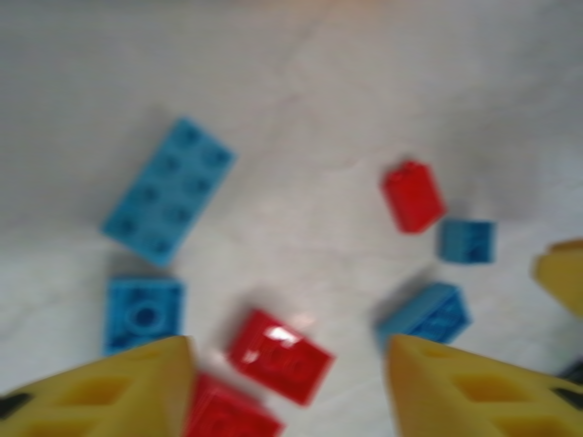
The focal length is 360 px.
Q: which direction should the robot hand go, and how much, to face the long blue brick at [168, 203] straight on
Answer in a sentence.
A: The planar move that aligns the end effector with the long blue brick at [168, 203] is 53 millimeters to the left and 9 millimeters up.
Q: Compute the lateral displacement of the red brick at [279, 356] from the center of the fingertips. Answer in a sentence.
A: With respect to the gripper tips, the lateral displacement of the red brick at [279, 356] is 4 millimeters to the left.
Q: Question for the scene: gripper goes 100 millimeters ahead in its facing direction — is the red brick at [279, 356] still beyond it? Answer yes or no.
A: no
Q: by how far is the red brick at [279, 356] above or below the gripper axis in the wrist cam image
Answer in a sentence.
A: In the gripper's frame, the red brick at [279, 356] sits relative to its pointing line, up or down, at 73 millimeters down.
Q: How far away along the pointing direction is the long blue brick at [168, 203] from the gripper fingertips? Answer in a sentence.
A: Looking down the gripper's axis, the fingertips are behind the long blue brick at [168, 203] by 79 millimeters.
